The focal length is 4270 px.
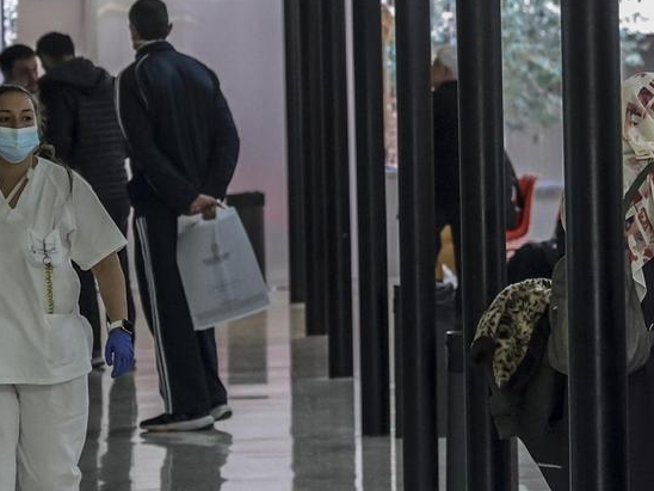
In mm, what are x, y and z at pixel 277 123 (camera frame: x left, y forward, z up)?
(406, 35072, 1000)

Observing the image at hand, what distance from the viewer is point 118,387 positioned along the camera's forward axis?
22.8 metres

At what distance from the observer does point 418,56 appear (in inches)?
604

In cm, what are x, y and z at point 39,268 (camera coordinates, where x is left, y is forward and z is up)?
(78, 1158, -6)

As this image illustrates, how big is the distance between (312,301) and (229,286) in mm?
8626

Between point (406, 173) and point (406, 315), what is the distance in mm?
529

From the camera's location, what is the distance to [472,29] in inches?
462

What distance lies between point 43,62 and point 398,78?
7658 mm

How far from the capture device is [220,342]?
27.5 meters

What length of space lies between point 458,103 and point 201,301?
7.14 metres

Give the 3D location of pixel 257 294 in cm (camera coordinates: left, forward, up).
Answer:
(31, 1913, -22)

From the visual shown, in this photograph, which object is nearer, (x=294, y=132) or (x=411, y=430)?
(x=411, y=430)

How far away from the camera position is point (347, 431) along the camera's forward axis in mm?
19141

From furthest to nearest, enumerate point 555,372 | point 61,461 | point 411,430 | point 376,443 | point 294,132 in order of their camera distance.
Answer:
point 294,132
point 376,443
point 411,430
point 61,461
point 555,372

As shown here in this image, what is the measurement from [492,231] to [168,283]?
7.32 m

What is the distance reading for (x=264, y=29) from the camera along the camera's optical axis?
34.6m

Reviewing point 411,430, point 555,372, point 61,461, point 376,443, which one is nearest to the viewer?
point 555,372

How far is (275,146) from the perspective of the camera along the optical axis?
116 ft

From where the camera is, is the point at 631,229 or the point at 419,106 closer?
the point at 631,229

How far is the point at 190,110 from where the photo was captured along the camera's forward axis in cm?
1880

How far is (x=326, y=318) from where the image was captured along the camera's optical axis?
27417 millimetres

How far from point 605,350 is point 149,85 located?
9.84m

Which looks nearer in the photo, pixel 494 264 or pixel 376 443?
pixel 494 264
